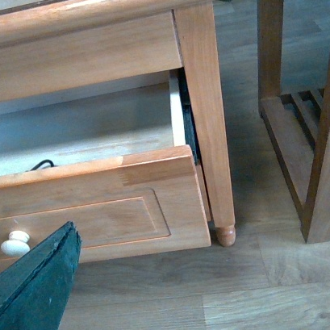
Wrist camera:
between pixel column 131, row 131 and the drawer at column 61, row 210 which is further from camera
Pixel column 131, row 131.
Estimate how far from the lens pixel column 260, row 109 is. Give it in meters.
0.843 meters.
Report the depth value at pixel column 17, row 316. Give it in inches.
2.7 inches.
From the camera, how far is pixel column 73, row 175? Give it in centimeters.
26.6 centimeters.
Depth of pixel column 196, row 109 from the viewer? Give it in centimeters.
37.3 centimeters.
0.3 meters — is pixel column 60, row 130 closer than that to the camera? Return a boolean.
False
